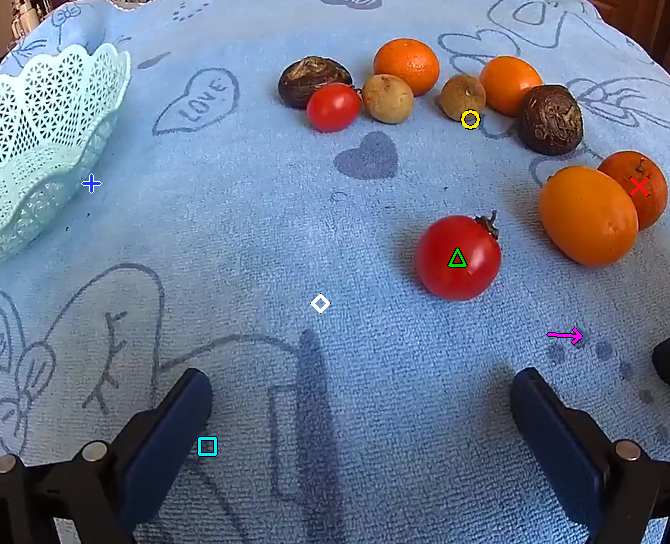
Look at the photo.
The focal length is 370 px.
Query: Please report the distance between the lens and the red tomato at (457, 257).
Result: 11.2 cm
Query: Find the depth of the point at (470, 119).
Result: 18.0 cm
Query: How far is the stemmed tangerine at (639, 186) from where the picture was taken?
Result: 11.7 cm
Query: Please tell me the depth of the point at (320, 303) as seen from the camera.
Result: 12.8 cm
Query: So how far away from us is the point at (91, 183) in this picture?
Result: 17.8 cm
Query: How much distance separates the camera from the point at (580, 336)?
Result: 11.1 cm
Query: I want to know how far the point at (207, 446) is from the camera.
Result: 10.0 cm
